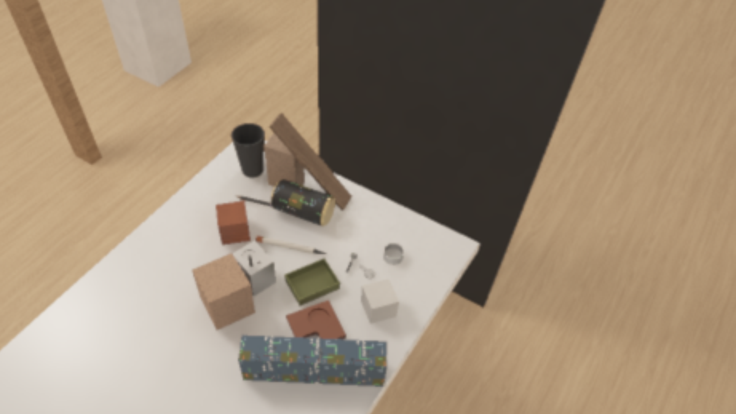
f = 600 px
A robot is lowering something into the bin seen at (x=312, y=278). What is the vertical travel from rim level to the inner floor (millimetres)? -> 20
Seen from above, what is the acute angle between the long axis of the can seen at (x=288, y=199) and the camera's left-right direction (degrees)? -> 23
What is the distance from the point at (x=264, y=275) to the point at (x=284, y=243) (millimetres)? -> 110
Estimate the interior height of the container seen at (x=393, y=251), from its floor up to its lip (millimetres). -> 15
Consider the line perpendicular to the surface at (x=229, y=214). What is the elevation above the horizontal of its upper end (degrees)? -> 90
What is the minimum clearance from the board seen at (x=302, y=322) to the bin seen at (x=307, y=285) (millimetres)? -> 15
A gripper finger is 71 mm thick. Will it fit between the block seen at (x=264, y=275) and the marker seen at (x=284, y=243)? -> No
